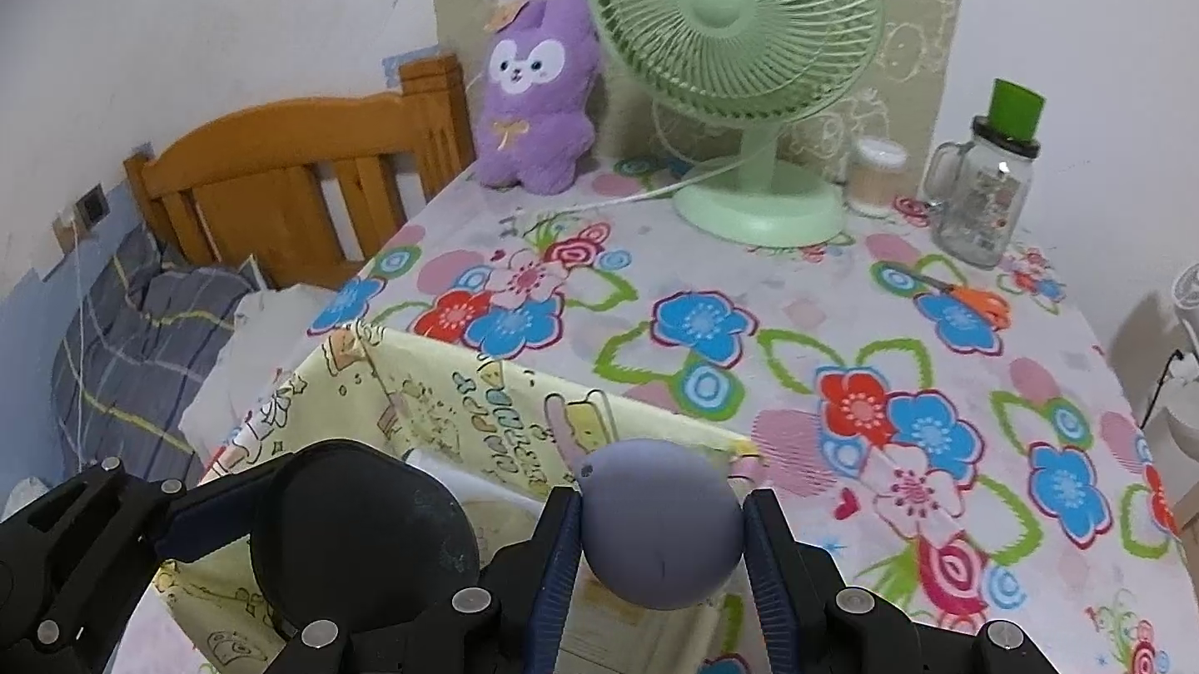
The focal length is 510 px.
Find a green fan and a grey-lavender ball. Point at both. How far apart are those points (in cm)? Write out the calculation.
Green fan: pixel (740, 22), depth ≈ 27.4 cm
Grey-lavender ball: pixel (661, 533), depth ≈ 11.3 cm
Difference in the image plane ≈ 27.0 cm
Depth difference = 27.4 - 11.3 = 16.1 cm
Straight-line distance = √(difference in the image plane² + depth difference²) = √(27.0² + 16.1²) = 31.4 cm
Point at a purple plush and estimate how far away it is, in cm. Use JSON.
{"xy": [537, 96], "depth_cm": 44.4}
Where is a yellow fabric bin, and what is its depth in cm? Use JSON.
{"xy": [467, 404], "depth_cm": 20.6}
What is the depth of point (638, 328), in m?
0.356
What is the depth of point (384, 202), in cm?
63.2
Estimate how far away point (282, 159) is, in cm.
58.0
